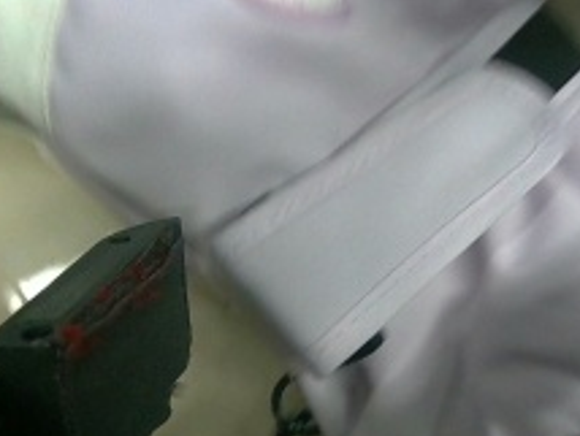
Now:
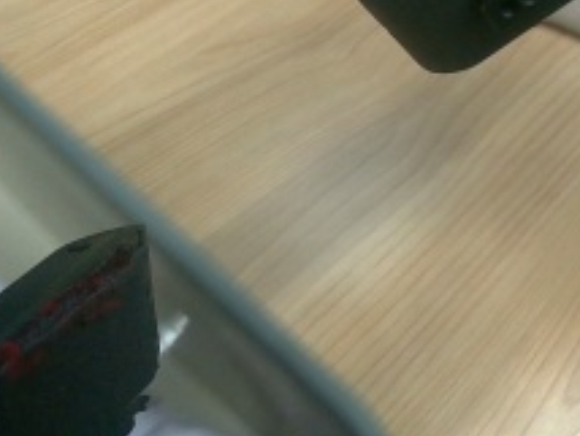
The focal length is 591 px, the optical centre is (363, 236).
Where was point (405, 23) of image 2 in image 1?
moved
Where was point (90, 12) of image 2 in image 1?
out of view
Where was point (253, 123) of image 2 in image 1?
out of view
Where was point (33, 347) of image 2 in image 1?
on the gripper
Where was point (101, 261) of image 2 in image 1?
on the gripper
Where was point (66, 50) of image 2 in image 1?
out of view
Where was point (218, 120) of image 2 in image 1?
out of view
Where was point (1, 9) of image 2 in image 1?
out of view
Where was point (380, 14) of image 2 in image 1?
moved
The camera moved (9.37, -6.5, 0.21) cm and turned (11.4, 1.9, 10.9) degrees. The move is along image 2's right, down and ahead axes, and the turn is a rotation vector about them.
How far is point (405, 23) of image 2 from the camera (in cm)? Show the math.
Match in image 1: it moved, so can't triangulate
Depth by eye: about 10.6 cm
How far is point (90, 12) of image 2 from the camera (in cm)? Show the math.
Match in image 1: out of view, so can't triangulate
Depth by eye: about 29.1 cm
